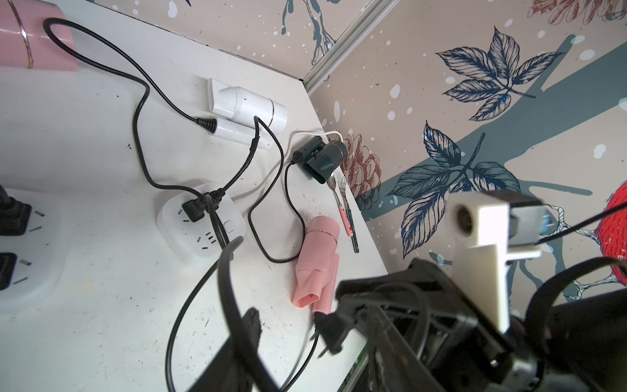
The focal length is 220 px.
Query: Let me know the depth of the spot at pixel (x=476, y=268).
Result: Measured from the camera, the spot at pixel (x=476, y=268) is 15.9 centimeters away.
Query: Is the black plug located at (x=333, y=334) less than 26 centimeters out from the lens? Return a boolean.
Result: true
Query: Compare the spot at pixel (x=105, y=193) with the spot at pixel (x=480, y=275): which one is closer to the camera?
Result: Between the spot at pixel (x=105, y=193) and the spot at pixel (x=480, y=275), the one more in the foreground is the spot at pixel (x=480, y=275).
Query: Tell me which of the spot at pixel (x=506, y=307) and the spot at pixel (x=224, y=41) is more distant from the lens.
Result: Comparing the spot at pixel (x=506, y=307) with the spot at pixel (x=224, y=41), the object at greater depth is the spot at pixel (x=224, y=41).
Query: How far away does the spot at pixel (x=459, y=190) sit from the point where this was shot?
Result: The spot at pixel (x=459, y=190) sits 55.7 centimeters from the camera.
